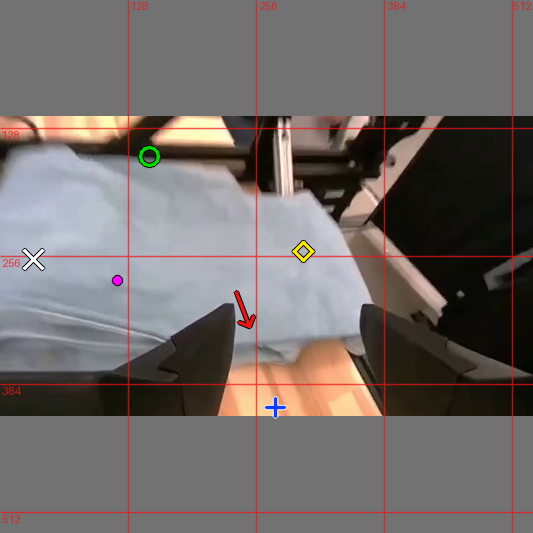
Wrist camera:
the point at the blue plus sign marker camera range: 27.9 cm
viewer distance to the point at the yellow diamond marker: 32.8 cm
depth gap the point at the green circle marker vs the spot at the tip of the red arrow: 9.9 cm
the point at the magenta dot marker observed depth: 23.6 cm
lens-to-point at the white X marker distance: 22.0 cm
